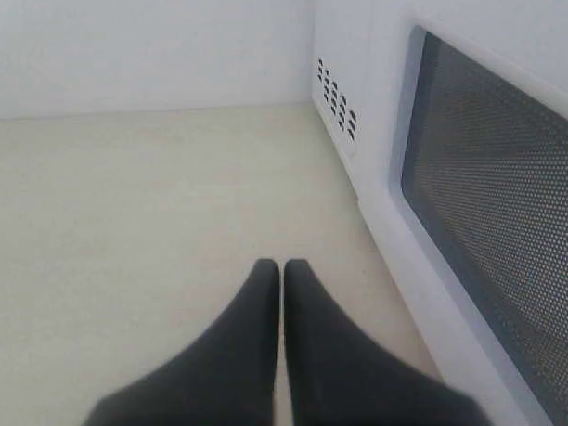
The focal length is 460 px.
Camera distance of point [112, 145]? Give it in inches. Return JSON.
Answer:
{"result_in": 22.6}
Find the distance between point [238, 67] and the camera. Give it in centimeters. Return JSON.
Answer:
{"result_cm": 62.1}
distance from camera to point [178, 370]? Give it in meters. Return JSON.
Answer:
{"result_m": 0.066}
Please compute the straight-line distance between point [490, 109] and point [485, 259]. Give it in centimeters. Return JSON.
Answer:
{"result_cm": 7.8}
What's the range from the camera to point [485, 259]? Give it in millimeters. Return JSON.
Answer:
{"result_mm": 244}
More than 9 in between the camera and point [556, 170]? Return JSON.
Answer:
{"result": false}
